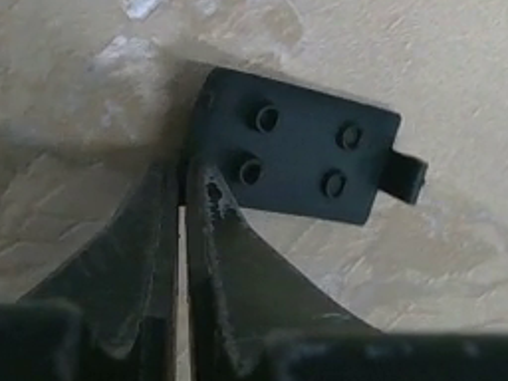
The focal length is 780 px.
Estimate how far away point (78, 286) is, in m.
0.087
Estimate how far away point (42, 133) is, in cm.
14.5
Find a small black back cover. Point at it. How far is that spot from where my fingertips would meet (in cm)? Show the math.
Where the fingertips would meet: pixel (183, 179), depth ≈ 14.9 cm
Small black back cover: pixel (302, 143), depth ≈ 16.0 cm
Forward = object depth − fingertip depth = 16.0 − 14.9 = 1.1 cm
Right of the fingertips ≈ 2.4 cm
Down from the fingertips ≈ -0.6 cm
Straight-line distance = √(forward² + right² + down²) = √(1.1² + 2.4² + (-0.6)²) = 2.7 cm
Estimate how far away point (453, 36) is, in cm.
17.9
